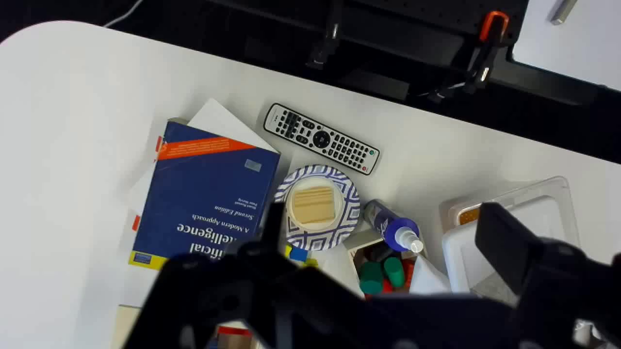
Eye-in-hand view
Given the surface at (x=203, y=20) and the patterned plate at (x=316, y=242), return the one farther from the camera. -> The surface at (x=203, y=20).
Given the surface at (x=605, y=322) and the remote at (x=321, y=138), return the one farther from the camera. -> The remote at (x=321, y=138).
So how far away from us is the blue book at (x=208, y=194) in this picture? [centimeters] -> 56.8 centimeters.
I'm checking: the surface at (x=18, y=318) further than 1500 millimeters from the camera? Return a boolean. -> False
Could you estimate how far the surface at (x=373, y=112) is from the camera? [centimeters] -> 63.0 centimeters.
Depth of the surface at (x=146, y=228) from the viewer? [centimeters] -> 56.0 centimeters.
